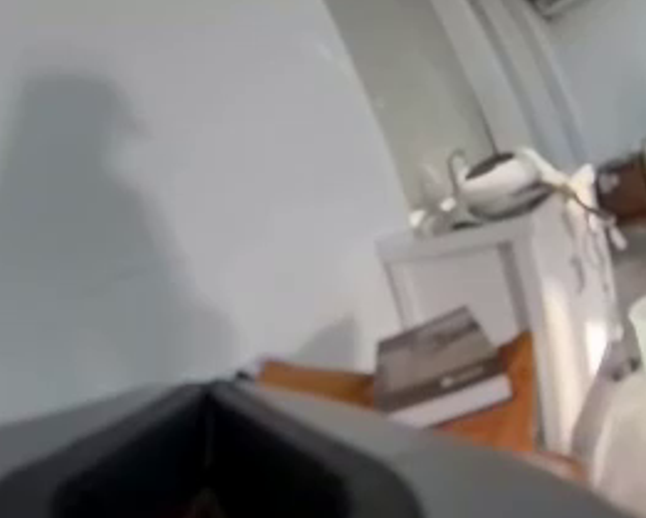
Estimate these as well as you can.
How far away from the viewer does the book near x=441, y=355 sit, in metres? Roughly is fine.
about 0.52 metres

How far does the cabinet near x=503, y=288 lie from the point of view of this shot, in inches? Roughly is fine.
about 42 inches

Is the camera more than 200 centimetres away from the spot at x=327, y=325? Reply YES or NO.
NO

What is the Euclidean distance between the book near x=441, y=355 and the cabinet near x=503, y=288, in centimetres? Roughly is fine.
about 65 centimetres

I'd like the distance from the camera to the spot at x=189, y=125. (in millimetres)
about 914 millimetres

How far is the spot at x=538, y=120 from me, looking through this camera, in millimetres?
about 3231 millimetres

